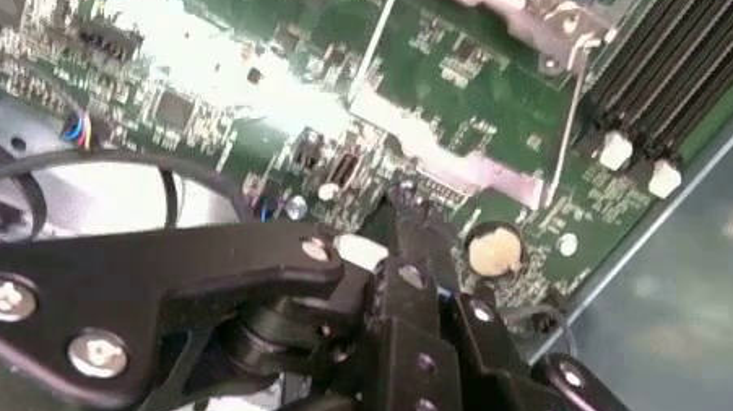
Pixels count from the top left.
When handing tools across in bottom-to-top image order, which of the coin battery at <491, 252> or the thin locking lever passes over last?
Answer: The thin locking lever.
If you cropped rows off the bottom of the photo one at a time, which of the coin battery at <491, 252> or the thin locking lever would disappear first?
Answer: The coin battery.
